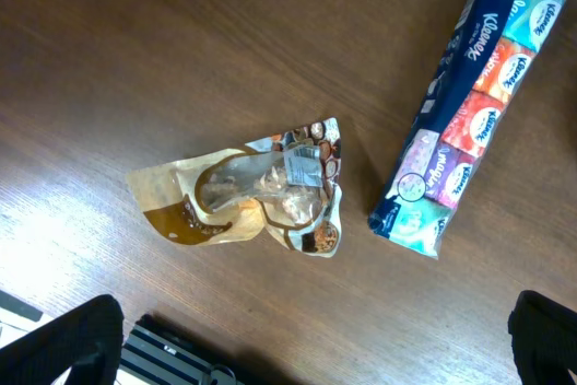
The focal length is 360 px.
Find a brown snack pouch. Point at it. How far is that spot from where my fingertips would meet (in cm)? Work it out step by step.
Where the fingertips would meet: at (330, 315), depth ≈ 9.5 cm
Brown snack pouch: at (228, 193), depth ≈ 36.2 cm
Ahead = object depth − fingertip depth = 36.2 − 9.5 = 26.7 cm
Right of the fingertips ≈ -10.6 cm
Down from the fingertips ≈ -3.0 cm
Straight-line distance = √(ahead² + right² + down²) = √(26.7² + (-10.6)² + (-3.0)²) = 28.9 cm
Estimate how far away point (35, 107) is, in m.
0.385
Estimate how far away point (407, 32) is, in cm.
37.0
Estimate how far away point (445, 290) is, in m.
0.408
